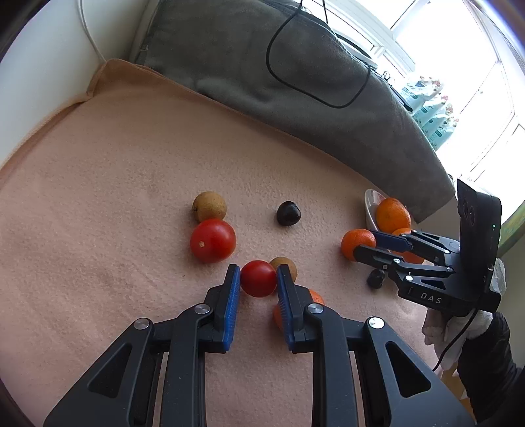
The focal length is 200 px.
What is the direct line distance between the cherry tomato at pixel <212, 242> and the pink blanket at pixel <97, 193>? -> About 10.1 cm
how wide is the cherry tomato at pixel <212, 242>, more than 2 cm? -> Yes
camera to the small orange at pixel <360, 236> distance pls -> About 20.6 cm
